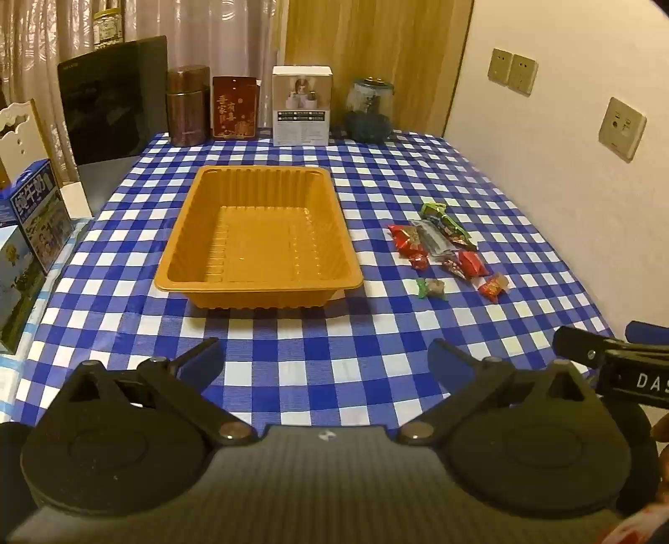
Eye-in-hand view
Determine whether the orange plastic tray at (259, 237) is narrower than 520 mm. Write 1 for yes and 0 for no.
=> 1
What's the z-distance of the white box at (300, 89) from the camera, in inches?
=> 24 in
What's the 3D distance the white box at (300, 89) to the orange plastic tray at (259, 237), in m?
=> 0.39 m
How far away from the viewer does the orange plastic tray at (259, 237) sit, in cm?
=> 46 cm
